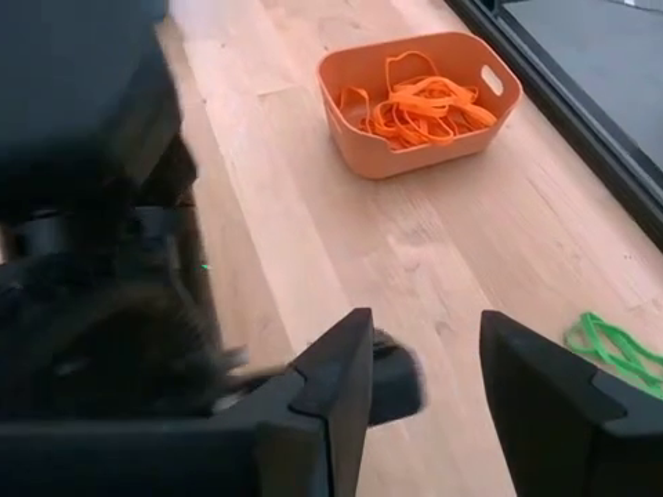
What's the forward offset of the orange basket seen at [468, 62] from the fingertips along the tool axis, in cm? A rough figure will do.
Around 34 cm.
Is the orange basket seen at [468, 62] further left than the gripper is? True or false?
False.
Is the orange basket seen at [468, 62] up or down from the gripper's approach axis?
Up.
